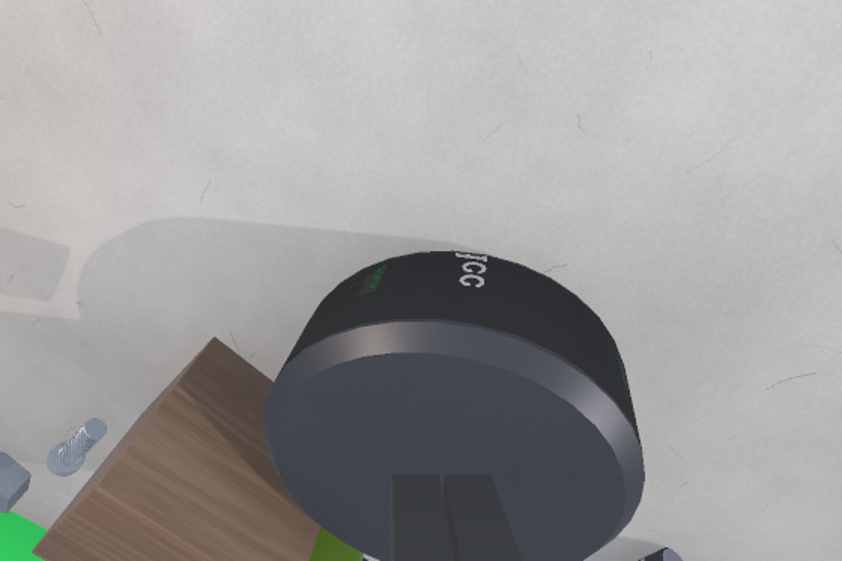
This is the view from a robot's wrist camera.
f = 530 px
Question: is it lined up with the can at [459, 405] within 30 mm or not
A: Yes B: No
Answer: A

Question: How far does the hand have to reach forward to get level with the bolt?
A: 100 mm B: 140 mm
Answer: A

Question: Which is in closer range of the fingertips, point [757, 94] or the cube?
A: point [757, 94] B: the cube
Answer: B

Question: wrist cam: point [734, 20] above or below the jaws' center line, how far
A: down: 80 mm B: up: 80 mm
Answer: B

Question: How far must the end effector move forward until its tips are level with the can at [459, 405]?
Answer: 18 mm

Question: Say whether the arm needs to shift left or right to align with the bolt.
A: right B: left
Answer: B

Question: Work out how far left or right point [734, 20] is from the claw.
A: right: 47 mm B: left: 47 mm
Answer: A

